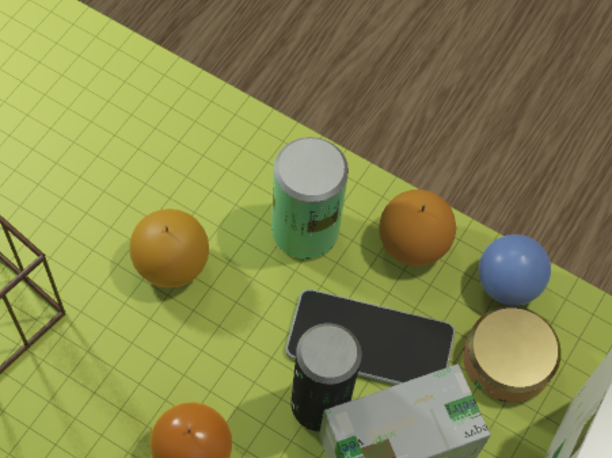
Input: From this vantage point, how far off is the box at x=609, y=451? No need to be exact.
Output: ~0.81 m
Input: Depth of the ball at x=514, y=270 from the viewer? No need to be exact.
Output: ~1.04 m
Input: what is distance of the point at x=567, y=189 to the camera
No need to be exact.
Output: ~2.11 m
Input: Let me check the distance from the box at x=609, y=451 to the ball at x=514, y=270. No need to be exact.
Output: ~0.27 m
Input: Of the two, the point at x=381, y=160 and the point at x=502, y=271, which is closest to the camera?
Output: The point at x=502, y=271
Input: Say the depth of the point at x=128, y=172. No need to be exact.
Output: ~1.15 m
Input: Work out how far the point at x=205, y=439 is from the camera's viewpoint. No need to be exact.
Output: ~0.96 m
Input: What's the camera's distance to the point at x=292, y=216? No need to be exact.
Output: ~1.04 m
